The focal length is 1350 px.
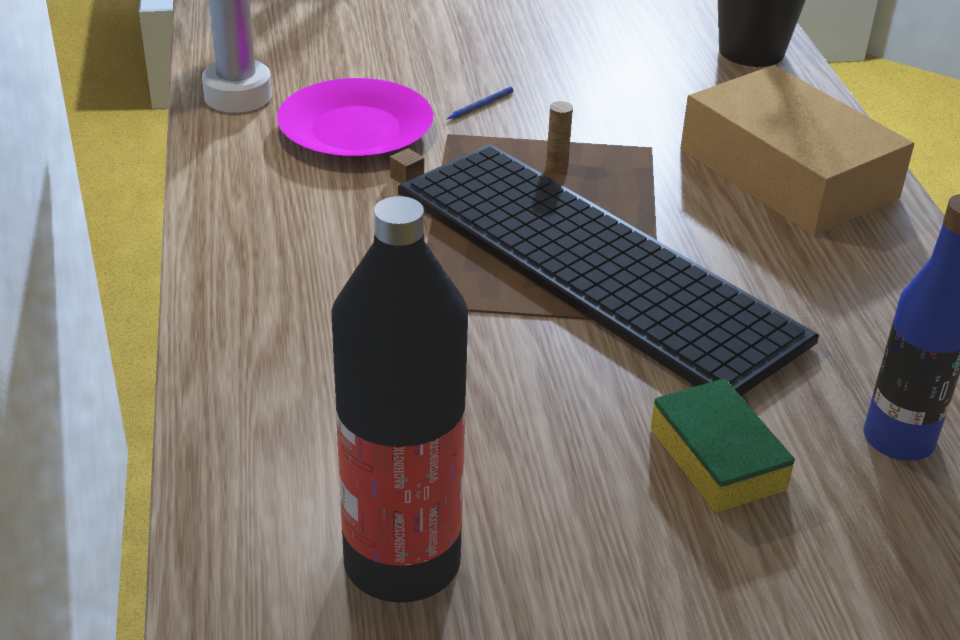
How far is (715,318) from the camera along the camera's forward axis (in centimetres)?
121.8

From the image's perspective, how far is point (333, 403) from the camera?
114.3 centimetres

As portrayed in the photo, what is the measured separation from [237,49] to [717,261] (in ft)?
1.90

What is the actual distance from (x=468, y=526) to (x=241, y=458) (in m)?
0.20

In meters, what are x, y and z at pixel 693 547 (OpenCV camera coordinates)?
(0.163, 0.173, 1.026)

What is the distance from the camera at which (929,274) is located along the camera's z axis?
1021mm

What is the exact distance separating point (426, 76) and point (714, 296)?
529mm

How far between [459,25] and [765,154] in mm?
506

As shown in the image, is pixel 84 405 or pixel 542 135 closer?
pixel 542 135

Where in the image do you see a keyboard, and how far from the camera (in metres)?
[611,271], 1.271 metres

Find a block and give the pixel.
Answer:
(406,166)

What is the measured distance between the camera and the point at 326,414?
1.13m

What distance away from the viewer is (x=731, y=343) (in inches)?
46.88

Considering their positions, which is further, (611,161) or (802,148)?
(611,161)

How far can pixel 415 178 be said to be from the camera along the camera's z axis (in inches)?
54.90

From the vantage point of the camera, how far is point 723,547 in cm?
102.7

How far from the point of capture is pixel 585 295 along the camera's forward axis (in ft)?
4.08

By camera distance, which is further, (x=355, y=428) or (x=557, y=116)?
(x=557, y=116)

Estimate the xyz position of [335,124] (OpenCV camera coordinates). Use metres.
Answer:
(-0.161, -0.218, 1.501)
